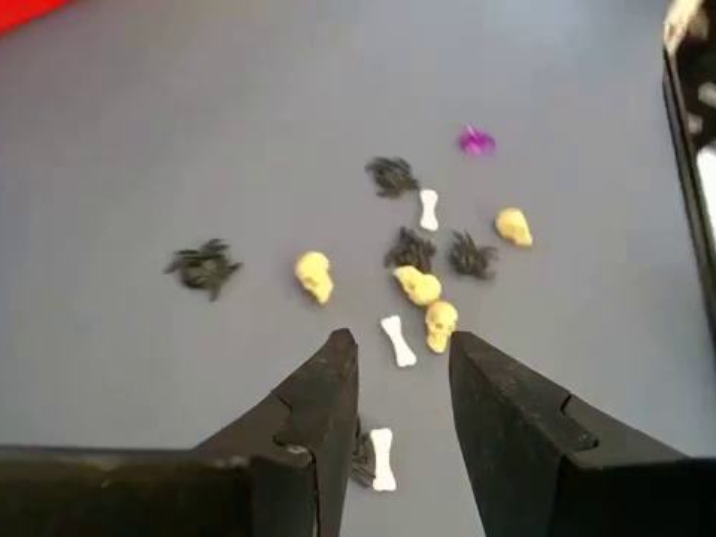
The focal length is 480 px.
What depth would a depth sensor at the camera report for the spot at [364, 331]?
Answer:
23 centimeters
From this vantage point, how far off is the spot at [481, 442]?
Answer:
8 centimeters
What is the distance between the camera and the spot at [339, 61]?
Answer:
31 centimeters
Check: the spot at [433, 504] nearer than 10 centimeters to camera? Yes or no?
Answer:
no
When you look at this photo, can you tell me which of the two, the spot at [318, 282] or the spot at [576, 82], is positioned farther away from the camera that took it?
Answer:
the spot at [576, 82]
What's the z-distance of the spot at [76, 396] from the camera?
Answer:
18 centimeters
